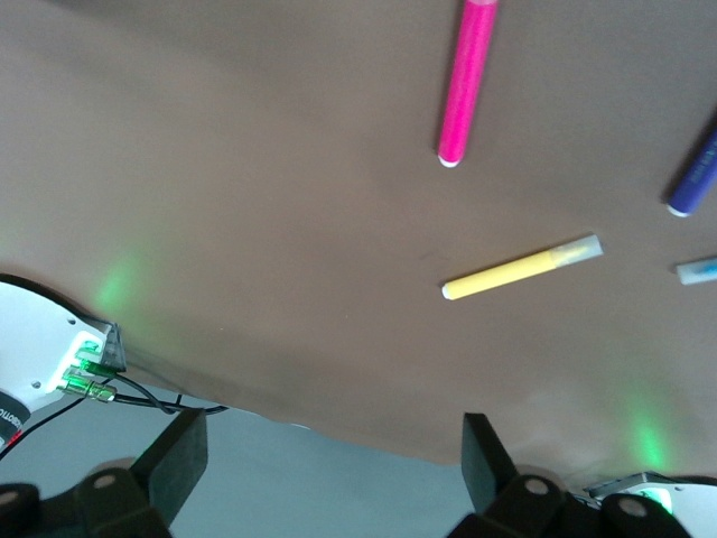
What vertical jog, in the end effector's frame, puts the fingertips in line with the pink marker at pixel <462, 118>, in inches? Up by 6 in
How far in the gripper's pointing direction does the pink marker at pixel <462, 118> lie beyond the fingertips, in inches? Approximately 4 in
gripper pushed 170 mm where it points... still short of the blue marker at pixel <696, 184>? No
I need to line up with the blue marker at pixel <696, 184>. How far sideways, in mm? Right by 216 mm
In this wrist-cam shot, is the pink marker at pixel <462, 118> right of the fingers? Yes
